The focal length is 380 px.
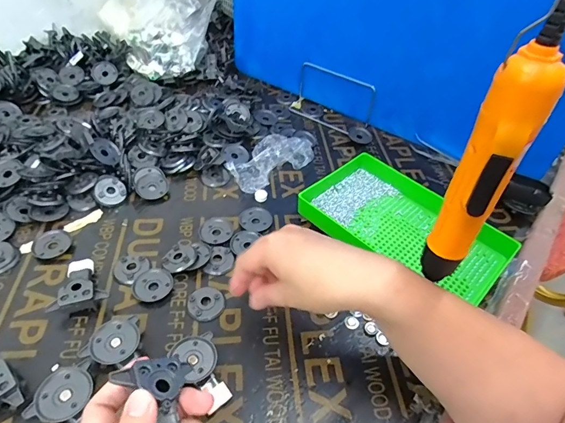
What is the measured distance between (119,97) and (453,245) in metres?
0.629

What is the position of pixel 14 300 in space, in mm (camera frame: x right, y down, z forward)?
(-285, 95, 410)

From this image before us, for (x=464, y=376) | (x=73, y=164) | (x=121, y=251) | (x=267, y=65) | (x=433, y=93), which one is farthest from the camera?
(x=267, y=65)

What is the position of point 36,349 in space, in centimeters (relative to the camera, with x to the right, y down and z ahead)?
(-24.0, 13.6, 37.7)

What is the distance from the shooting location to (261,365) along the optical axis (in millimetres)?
378

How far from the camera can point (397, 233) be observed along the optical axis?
494 millimetres

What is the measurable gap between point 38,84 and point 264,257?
0.603 m

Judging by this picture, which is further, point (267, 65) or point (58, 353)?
point (267, 65)

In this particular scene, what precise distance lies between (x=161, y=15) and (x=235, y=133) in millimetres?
312

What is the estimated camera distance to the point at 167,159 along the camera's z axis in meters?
0.571

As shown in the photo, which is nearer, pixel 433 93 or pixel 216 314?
pixel 216 314

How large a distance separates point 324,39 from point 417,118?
0.215m

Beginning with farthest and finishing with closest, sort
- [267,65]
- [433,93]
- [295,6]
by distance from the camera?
[267,65] → [295,6] → [433,93]

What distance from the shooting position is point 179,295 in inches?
16.81

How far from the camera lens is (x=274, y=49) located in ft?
2.385

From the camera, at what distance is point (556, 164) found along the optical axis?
0.650 m

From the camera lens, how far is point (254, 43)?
739mm

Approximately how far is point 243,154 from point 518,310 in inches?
16.83

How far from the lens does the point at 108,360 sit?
34.6 cm

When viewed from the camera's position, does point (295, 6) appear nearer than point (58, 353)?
No

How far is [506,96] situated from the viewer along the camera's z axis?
208 millimetres

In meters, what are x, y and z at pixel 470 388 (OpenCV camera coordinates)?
(0.149, 0.141, 0.298)

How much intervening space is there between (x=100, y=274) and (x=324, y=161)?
0.360 m
